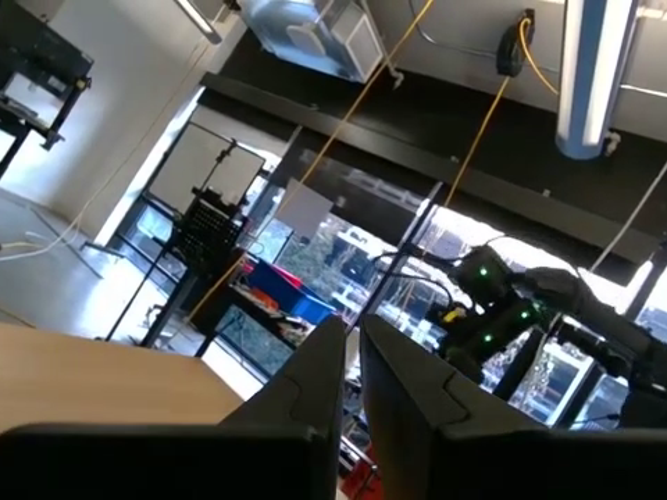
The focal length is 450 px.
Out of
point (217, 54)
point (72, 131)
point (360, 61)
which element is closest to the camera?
point (360, 61)

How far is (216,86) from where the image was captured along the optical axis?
4.625 metres

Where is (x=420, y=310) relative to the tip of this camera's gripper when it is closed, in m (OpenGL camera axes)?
(0.674, -0.457, -3.472)

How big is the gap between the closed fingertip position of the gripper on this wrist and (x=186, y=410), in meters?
0.241

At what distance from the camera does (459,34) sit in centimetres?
317.8

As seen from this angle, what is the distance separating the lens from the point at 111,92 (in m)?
4.230

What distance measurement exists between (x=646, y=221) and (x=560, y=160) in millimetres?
675

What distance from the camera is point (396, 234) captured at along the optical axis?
3.748 metres

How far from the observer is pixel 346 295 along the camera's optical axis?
3.796m

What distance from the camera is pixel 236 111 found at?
4.544 meters

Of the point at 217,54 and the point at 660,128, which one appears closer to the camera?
the point at 660,128

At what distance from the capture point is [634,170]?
3.131m

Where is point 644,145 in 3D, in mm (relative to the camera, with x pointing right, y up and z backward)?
(2095, 709, -3147)

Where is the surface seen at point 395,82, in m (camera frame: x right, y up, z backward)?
(0.532, 1.454, -3.952)

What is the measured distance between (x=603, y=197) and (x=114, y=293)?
384.1 centimetres

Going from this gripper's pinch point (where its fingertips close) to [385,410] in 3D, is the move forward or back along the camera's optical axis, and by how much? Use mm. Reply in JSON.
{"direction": "back", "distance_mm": 30}

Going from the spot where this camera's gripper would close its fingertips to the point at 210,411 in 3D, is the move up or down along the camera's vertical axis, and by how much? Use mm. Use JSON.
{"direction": "down", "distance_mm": 101}

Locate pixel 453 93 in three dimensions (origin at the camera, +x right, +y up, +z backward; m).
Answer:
(0.972, 1.271, -3.723)

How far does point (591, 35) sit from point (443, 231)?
1830mm

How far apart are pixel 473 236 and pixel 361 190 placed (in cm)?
100.9

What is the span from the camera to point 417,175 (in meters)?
3.773

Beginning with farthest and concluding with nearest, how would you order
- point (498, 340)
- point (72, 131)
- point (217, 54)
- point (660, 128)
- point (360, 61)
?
point (217, 54) → point (72, 131) → point (360, 61) → point (660, 128) → point (498, 340)

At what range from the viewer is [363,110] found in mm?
4006

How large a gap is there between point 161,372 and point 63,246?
14.822 feet

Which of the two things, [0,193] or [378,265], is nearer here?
[378,265]

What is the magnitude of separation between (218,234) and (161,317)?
3.286 feet
